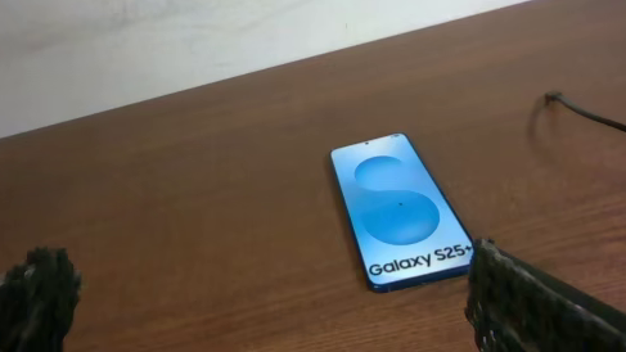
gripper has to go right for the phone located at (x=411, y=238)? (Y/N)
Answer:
Y
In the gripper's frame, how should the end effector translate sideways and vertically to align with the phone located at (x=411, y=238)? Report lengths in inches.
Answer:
Go 3.8 inches to the right and 5.1 inches down.
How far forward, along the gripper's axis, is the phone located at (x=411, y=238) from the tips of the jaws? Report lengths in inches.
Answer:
Looks like 6.1 inches.
